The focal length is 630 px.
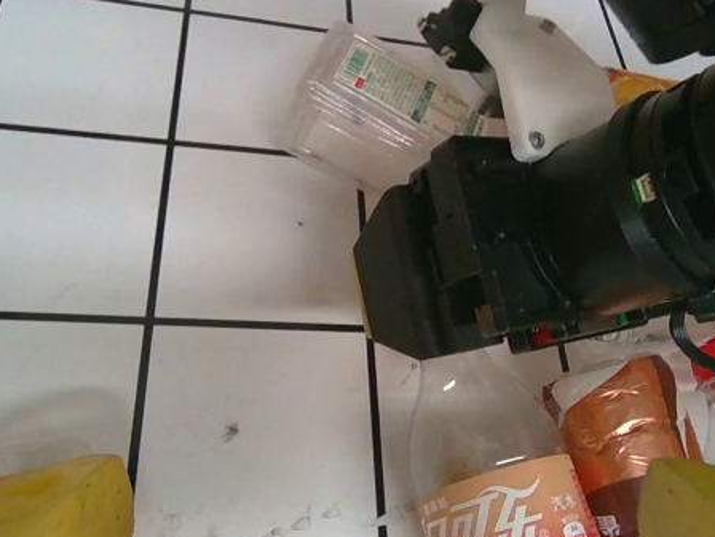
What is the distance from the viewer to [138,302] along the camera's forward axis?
0.928 ft

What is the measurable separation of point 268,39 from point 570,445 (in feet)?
0.92

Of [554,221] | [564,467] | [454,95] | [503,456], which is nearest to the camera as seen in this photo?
[554,221]

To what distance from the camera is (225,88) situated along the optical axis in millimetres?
353

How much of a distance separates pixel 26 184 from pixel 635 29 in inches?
10.70

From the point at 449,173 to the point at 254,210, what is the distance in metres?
0.15

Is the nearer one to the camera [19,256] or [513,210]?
[513,210]

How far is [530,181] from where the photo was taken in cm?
19.4

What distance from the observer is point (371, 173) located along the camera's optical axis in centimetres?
30.9

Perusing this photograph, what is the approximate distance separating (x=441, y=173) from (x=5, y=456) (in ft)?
0.64

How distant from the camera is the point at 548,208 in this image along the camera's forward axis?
0.607 ft

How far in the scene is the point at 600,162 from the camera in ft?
0.55

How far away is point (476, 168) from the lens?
0.19 metres

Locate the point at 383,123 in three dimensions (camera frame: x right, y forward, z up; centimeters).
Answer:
(1.2, 28.7, 6.6)

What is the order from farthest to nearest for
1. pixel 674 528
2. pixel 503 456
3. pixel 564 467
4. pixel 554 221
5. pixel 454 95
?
1. pixel 454 95
2. pixel 503 456
3. pixel 564 467
4. pixel 554 221
5. pixel 674 528

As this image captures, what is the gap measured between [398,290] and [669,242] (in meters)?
0.09

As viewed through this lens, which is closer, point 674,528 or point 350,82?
point 674,528

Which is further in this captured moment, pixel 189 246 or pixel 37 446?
pixel 189 246

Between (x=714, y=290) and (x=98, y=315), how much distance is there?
0.24m

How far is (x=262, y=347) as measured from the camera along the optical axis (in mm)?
285

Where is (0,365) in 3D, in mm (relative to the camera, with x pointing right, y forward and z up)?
(-144, 258, -39)

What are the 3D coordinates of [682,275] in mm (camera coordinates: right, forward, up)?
(82, 157, -2)

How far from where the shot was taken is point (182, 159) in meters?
0.32
